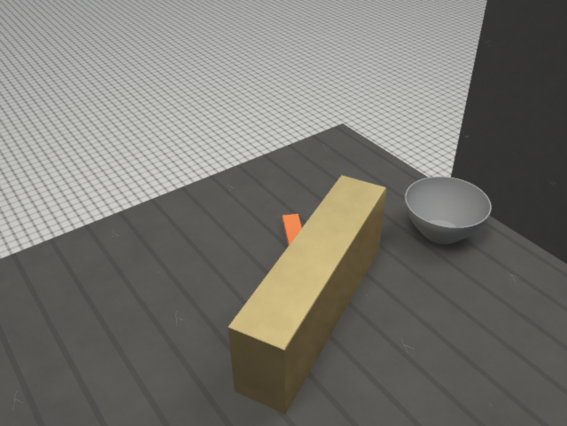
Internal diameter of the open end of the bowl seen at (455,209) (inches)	4.0
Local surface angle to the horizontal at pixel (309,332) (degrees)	90
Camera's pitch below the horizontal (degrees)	39
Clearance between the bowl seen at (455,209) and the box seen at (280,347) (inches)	1.5
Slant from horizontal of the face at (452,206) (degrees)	55
